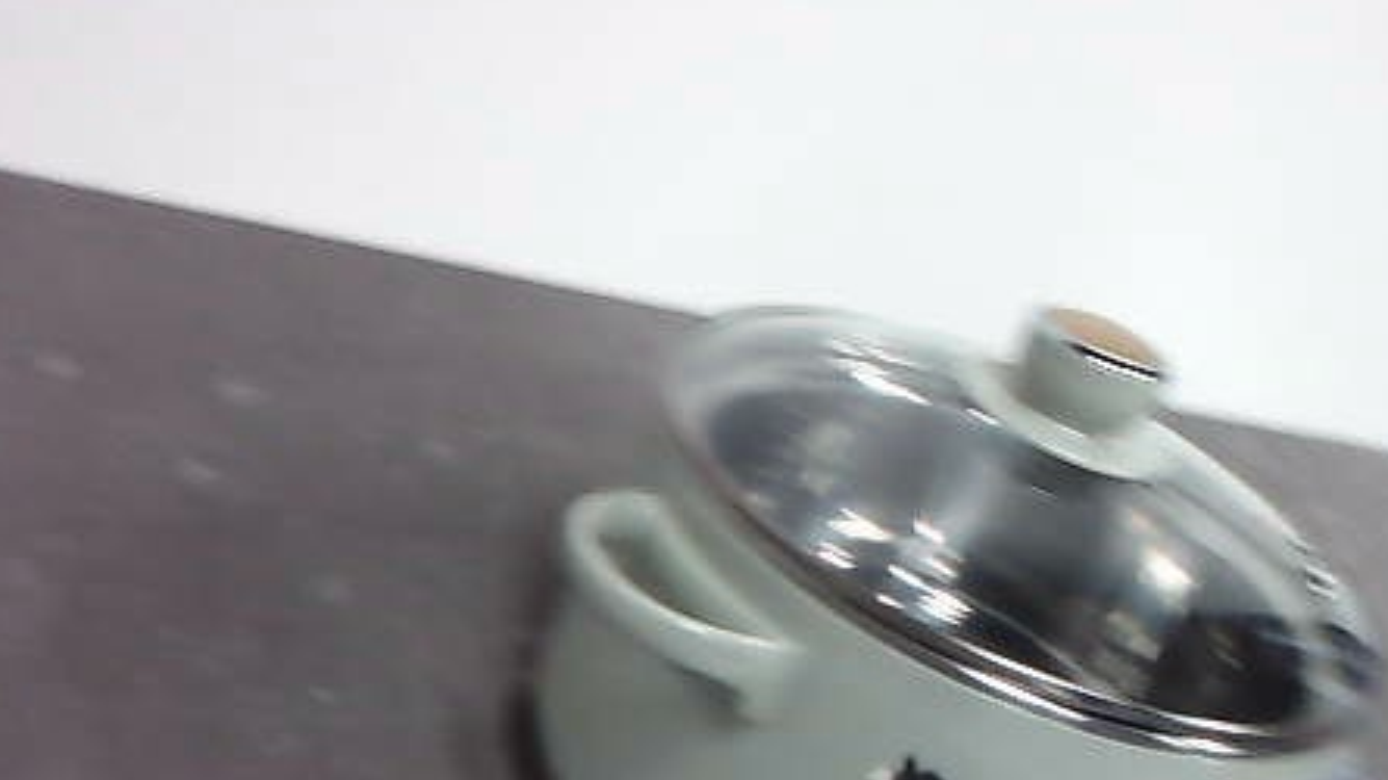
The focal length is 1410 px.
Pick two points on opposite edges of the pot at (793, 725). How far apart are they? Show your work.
Real size ≈ 24.4 cm
Edges: (560, 598), (1376, 684)
Apparent size = sqrt((1376 - 560)^2 + (684 - 598)^2) = 821 px
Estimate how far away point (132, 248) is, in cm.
66.7
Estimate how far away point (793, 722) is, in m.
0.347
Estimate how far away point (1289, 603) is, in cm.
47.5
